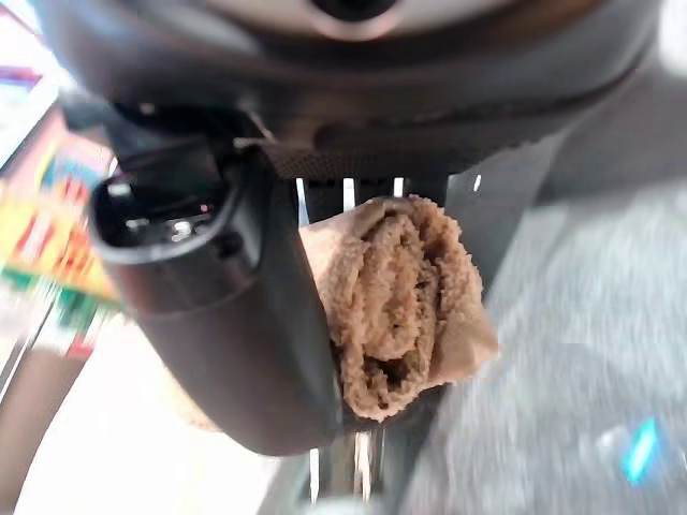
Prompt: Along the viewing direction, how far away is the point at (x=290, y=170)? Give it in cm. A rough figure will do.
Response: approx. 8 cm

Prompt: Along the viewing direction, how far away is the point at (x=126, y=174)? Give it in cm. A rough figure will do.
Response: approx. 6 cm

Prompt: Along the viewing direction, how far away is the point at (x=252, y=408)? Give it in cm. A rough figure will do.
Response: approx. 8 cm

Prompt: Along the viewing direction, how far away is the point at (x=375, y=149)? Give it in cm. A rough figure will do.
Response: approx. 6 cm

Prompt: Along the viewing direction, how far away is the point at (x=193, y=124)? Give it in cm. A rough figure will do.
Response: approx. 6 cm

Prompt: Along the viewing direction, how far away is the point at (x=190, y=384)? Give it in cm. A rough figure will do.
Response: approx. 8 cm

